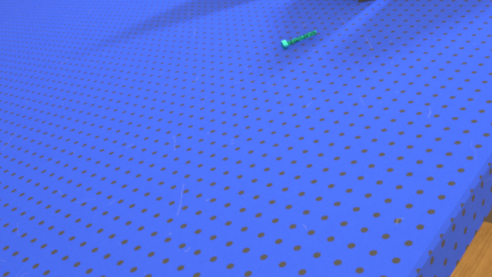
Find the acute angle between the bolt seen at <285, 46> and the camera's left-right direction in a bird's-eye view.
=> 22°
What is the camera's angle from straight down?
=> 61°
